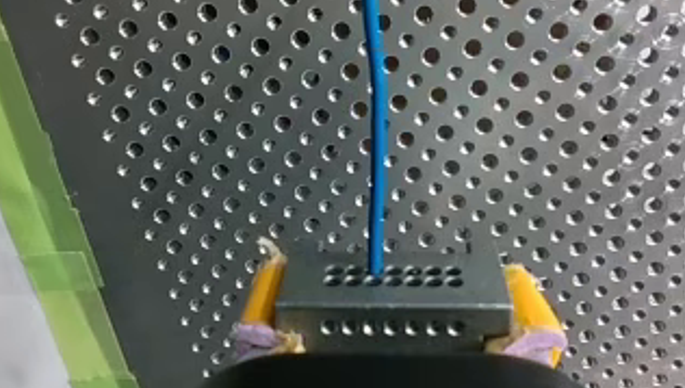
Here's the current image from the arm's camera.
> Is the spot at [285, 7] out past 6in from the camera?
yes
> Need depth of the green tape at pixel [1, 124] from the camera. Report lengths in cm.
35.1cm
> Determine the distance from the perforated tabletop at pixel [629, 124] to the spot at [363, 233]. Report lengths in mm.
149mm
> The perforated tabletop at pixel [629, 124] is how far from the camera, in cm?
31.8cm
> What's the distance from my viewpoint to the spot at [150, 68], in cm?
33.2cm
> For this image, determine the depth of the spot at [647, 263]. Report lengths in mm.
350mm
